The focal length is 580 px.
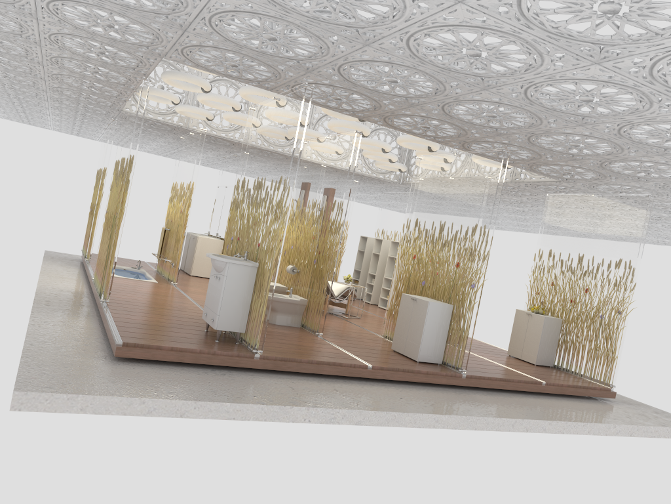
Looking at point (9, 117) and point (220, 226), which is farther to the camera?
point (9, 117)

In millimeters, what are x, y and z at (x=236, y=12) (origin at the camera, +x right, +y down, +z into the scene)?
(-775, -1864, 4536)

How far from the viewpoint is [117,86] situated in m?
8.42

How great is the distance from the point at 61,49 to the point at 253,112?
7.86 feet

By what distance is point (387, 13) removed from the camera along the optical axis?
13.1 ft

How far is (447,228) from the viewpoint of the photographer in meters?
7.29

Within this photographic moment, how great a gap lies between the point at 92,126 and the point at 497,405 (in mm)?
11769

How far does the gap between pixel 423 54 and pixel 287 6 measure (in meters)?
1.17

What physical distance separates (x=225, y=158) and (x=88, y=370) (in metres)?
8.78

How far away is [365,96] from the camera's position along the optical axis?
624cm

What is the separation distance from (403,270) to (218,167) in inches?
453

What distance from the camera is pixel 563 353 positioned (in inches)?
333

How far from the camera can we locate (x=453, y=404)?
5780 millimetres

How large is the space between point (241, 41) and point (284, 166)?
3.88ft

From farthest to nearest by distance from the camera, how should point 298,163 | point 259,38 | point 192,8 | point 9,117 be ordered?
point 9,117 > point 298,163 > point 259,38 > point 192,8

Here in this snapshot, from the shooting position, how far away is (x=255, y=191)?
6290 millimetres

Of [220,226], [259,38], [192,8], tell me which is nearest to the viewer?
[192,8]

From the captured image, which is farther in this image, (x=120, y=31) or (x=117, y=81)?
(x=117, y=81)

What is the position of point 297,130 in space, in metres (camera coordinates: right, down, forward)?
(-0.35, -1.14, 5.46)

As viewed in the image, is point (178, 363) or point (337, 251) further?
point (337, 251)

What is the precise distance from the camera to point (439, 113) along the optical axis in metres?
6.38

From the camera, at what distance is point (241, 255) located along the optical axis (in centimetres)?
601

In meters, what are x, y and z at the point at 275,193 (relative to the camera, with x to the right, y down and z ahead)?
(-0.59, -0.57, 5.69)
